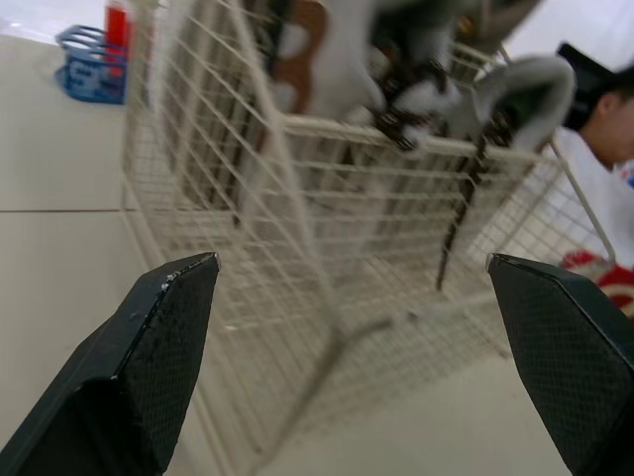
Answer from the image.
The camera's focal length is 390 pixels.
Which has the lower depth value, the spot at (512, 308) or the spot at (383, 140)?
the spot at (512, 308)
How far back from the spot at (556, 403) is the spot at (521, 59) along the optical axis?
approximately 165 mm
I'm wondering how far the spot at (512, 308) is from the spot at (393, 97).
approximately 103 mm
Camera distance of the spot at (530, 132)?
approximately 247 mm
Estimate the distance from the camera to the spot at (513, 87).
approximately 241 mm
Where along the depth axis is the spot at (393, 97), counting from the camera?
approximately 162 mm
